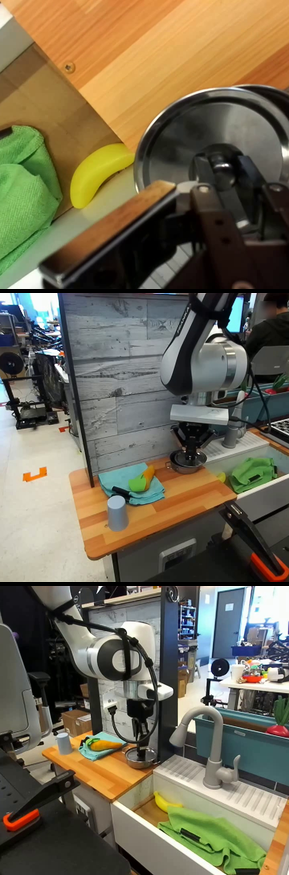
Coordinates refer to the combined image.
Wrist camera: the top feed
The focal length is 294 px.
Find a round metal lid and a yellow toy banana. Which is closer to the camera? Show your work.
Round metal lid: pixel (176, 141), depth ~ 17.7 cm
Yellow toy banana: pixel (96, 172), depth ~ 29.5 cm
Comparison: 17.7 < 29.5
Closer: round metal lid
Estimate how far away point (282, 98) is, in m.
0.164
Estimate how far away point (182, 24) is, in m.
0.182
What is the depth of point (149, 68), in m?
0.191
